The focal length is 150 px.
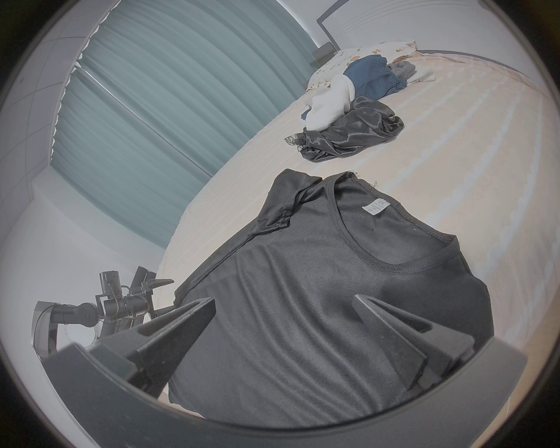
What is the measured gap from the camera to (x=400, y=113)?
0.23m

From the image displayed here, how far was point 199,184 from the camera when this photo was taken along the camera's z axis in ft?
5.32

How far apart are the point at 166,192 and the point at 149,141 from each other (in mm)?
642

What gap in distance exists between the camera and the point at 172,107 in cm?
101.7

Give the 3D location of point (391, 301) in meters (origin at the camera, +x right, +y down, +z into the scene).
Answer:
(0.107, 0.074, 0.115)

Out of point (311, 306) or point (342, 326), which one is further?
point (311, 306)

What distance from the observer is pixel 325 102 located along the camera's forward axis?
281mm

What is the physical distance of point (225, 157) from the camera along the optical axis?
1481 millimetres

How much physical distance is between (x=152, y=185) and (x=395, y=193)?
2195 millimetres

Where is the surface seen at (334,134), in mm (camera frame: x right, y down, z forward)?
(114, -187, 278)

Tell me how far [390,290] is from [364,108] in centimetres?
30.6

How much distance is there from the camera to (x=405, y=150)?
0.19m

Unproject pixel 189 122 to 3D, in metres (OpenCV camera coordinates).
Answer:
(-0.874, -0.989, 1.158)

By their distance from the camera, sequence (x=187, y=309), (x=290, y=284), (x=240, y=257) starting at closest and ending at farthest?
(x=187, y=309), (x=290, y=284), (x=240, y=257)

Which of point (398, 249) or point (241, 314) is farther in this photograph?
point (241, 314)

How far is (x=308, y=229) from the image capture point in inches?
9.22

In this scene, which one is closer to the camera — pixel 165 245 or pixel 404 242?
pixel 404 242

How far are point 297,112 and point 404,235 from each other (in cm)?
84.4

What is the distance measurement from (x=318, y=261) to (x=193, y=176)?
5.893 ft

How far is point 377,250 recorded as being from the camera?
0.500 ft

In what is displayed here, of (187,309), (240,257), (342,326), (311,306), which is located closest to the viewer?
(187,309)

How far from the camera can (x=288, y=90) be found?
1.15m

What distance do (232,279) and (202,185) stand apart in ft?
5.47
